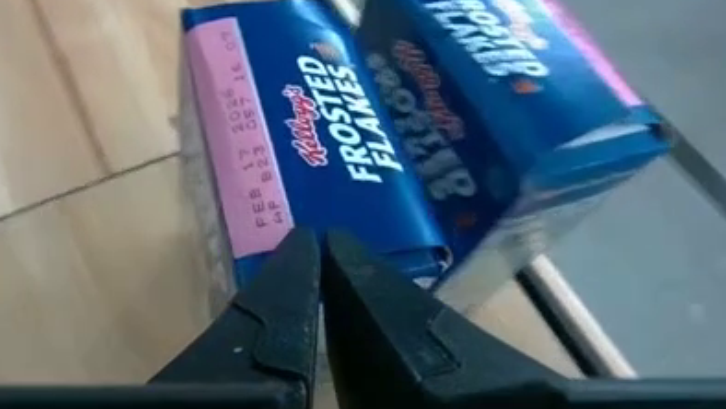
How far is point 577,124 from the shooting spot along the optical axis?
0.14 meters

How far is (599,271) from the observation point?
1363 mm

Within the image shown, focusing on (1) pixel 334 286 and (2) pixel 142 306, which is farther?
(2) pixel 142 306

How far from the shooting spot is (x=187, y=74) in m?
0.13

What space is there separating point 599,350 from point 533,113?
0.18 meters

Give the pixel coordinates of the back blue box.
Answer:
(498,54)

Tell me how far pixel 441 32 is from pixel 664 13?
1.93m

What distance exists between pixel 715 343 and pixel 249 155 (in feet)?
4.77

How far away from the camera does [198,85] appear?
12.3 cm

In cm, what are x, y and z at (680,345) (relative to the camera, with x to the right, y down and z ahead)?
(62.6, 27.8, 132.3)

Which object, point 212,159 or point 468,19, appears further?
point 468,19

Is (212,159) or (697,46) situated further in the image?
(697,46)

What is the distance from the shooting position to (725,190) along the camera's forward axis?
5.069 feet

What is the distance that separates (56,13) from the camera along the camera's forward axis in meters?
0.33

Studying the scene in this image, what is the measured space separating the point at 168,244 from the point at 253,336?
177 mm

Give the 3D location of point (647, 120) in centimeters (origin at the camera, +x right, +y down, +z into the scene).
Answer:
(6.3, -1.9, 14.3)

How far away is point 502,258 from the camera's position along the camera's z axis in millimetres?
186

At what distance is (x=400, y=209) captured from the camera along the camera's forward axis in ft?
0.40
